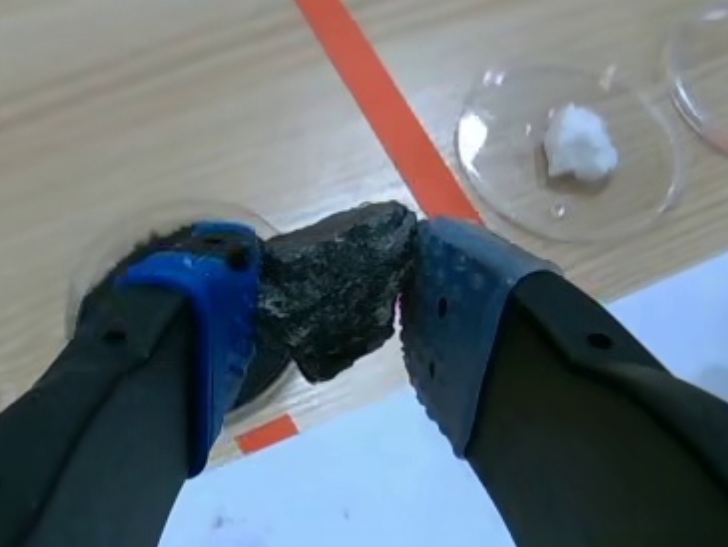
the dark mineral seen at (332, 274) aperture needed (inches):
0.9
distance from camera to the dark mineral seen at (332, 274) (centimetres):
13.1
